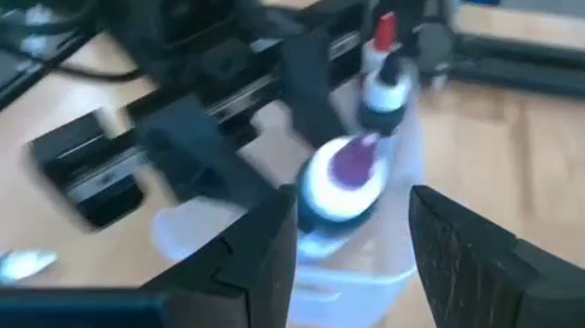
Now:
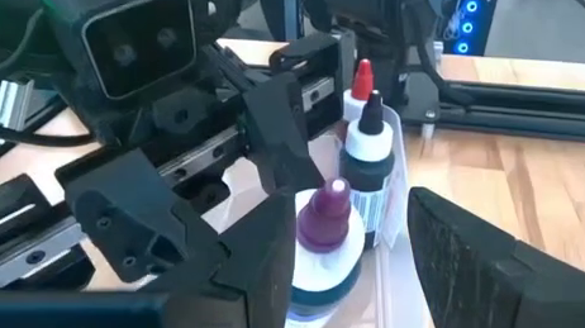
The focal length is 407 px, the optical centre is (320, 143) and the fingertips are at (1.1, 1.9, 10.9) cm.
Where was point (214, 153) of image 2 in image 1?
[251, 98]
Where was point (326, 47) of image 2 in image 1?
[354, 5]
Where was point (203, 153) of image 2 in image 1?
[242, 98]
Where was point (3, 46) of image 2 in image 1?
out of view
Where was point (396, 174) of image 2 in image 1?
[407, 123]
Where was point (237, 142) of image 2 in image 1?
[271, 88]
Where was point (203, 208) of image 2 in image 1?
[237, 145]
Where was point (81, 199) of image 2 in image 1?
[149, 134]
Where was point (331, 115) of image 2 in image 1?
[352, 67]
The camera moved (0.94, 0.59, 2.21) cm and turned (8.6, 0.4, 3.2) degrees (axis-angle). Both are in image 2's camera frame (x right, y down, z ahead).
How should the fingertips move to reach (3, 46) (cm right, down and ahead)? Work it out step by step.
Match in image 1: out of view, so can't triangulate
Estimated depth ~ 17.9 cm
Right of the camera ~ -14.1 cm
Down from the camera ~ -4.3 cm
Offset = (right, down, depth) - fingertips = (-14.1, -4.3, 17.9) - (1.1, 1.9, 10.9) = (-15.2, -6.2, 7.0) cm
Between the fingers? no
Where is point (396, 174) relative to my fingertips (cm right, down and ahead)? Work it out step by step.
Match in image 1: (407, 123)
Lens distortion: small
With the camera's turn undone = (407, 123) rotated by (-8.6, -0.4, -3.2) degrees = (405, 179)
Disparity in x = 405 - 396 = 9 px, too small to triangulate
Estimated depth ~ 25.9 cm
Right of the camera = (x - centre x) * depth / focal length = (396 - 320) * 25.9 / 407 = 4.8 cm
Down from the camera = (y - centre y) * depth / focal length = (174 - 143) * 25.9 / 407 = 2.0 cm
Offset = (right, down, depth) - fingertips = (4.8, 2.0, 25.9) - (1.1, 1.9, 10.9) = (3.7, 0.1, 15.0) cm
Between the fingers? no
